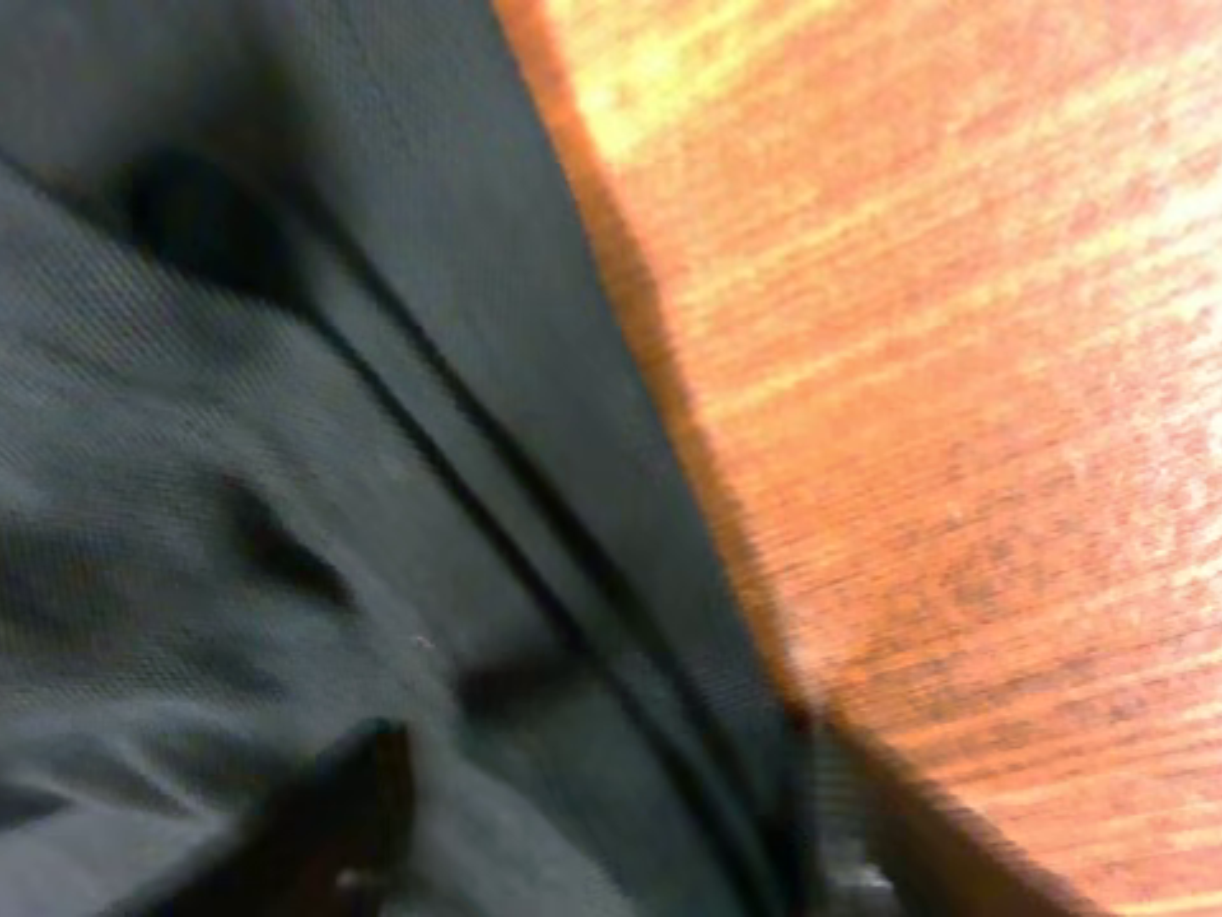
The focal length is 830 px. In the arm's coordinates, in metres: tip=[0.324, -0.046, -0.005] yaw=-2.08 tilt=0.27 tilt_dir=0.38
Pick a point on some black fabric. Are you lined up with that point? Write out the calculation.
Black fabric: pixel (250, 500)
Spot straight below the gripper: (617, 744)
Gap right in the picture ≈ -0.046 m
Gap up in the picture ≈ 0.026 m
Picture right, in the arm's axes = (cos(yaw), sin(yaw)) = (cos(-2.08), sin(-2.08)) = (-0.487, -0.873)
Picture up, in the arm's axes = (-sin(yaw), cos(yaw)) = (0.873, -0.487)
Move = gap right × picture right + gap up × picture up = -0.046 × (-0.487, -0.873) + 0.026 × (0.873, -0.487) = (0.045, 0.027) m
New position = tip + move = (0.324, -0.046) + (0.045, 0.027) = (0.369, -0.019) m
Distance to move = √(0.045² + 0.027²) = 0.052 m
Lined up (within 0.02 m)? 0.052 ≥ 0.02, so no
